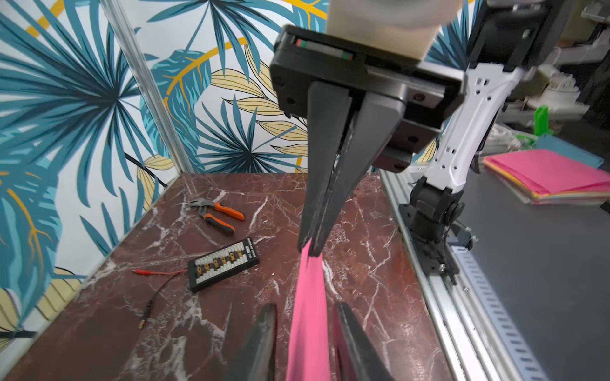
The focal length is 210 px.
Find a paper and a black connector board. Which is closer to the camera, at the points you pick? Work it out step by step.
Paper: pixel (308, 347), depth ≈ 8.9 cm
Black connector board: pixel (225, 262), depth ≈ 46.6 cm
Depths: 8.9 < 46.6
Closer: paper
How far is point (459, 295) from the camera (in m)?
0.408
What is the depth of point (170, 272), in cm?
47.5
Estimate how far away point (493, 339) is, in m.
0.350
